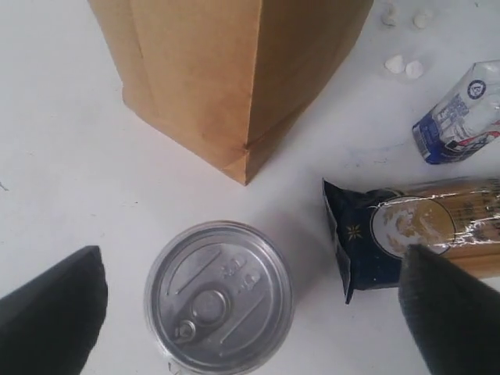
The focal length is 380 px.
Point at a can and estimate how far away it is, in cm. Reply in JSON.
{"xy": [219, 297], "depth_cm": 20.0}
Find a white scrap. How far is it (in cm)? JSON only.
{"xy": [414, 69], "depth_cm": 40.9}
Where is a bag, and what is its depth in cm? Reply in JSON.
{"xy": [221, 73], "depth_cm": 20.9}
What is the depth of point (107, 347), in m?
0.294
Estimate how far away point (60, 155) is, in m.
0.359
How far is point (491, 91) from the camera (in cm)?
27.5
